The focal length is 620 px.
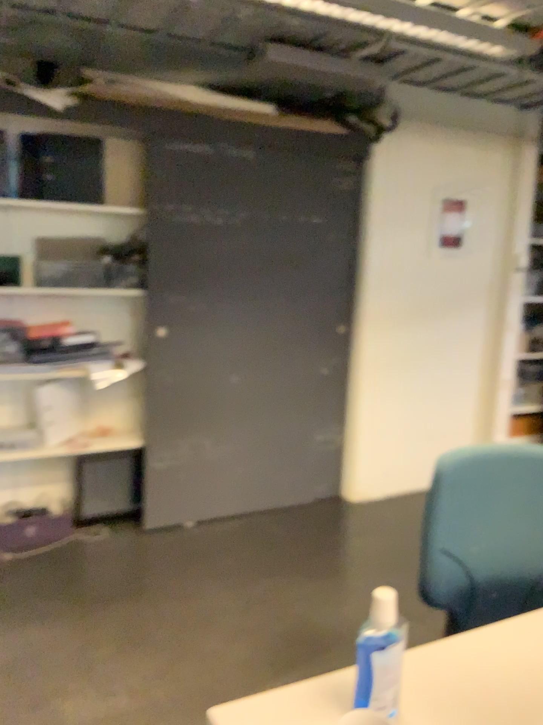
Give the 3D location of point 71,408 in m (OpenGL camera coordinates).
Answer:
(-1.05, -0.25, -3.21)

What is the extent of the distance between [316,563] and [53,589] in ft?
3.95

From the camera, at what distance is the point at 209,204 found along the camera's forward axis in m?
3.13

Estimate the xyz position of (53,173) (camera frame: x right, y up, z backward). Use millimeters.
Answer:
(-1032, 883, -2902)

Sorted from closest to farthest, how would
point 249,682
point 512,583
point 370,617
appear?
point 370,617 < point 512,583 < point 249,682

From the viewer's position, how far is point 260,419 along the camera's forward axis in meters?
3.47

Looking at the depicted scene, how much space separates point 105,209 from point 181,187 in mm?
401

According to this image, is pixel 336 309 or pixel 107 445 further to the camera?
pixel 336 309

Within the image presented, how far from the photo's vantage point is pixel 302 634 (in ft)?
7.87

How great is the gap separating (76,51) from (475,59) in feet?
4.72

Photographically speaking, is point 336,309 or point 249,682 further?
point 336,309

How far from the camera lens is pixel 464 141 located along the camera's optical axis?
3736 mm

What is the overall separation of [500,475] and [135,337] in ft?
7.78

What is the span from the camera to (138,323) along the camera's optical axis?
336 cm

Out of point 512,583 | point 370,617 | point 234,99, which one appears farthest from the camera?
point 234,99

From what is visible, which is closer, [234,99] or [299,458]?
[234,99]

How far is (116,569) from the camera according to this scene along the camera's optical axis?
2.84 meters

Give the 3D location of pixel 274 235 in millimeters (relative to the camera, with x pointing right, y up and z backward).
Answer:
(9, 675, -3320)

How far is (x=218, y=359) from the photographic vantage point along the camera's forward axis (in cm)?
329

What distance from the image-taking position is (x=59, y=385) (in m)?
3.15

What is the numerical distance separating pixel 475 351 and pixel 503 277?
0.51 m

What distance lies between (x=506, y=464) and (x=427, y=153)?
8.78ft

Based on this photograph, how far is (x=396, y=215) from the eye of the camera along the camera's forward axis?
361cm
